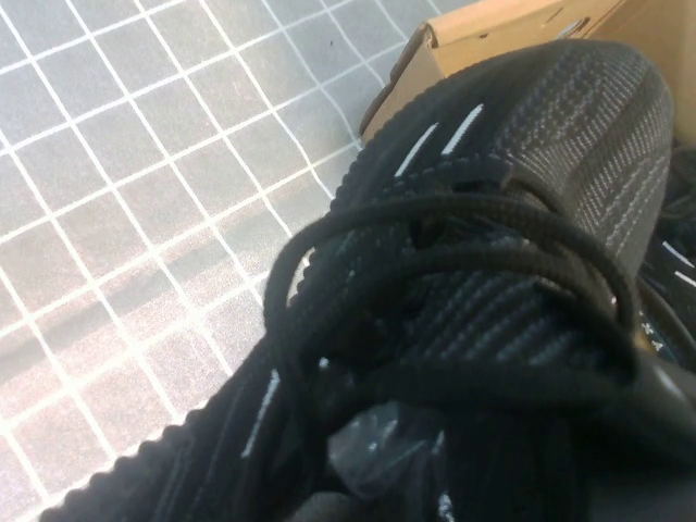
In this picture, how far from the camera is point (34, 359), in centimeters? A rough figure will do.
It's 37 centimeters away.
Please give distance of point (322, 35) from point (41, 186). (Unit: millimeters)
Approximately 215 millimeters.
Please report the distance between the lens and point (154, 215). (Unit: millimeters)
About 404 millimeters.
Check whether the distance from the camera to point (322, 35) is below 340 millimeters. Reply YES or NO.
NO
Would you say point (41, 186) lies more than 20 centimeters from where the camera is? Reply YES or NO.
YES
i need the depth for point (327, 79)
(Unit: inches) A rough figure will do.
About 18 inches.
